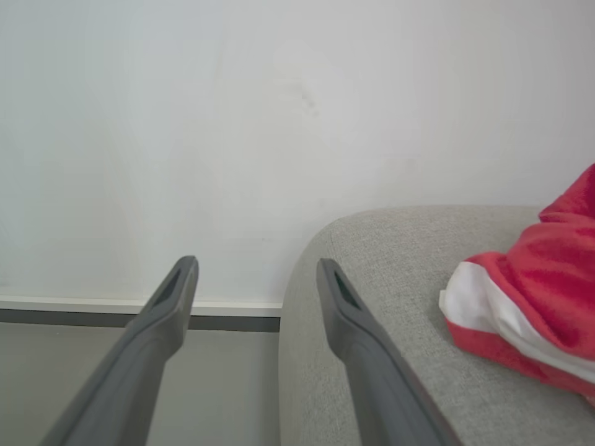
1. how far the spot at (118, 70) from the spot at (527, 17)
(in centimeters)
50.2 centimeters.
2. Find the seat and give the pixel.
(393, 248)
3. The spot at (511, 23) is how far from the camera in centimeters?
39.4 centimeters.
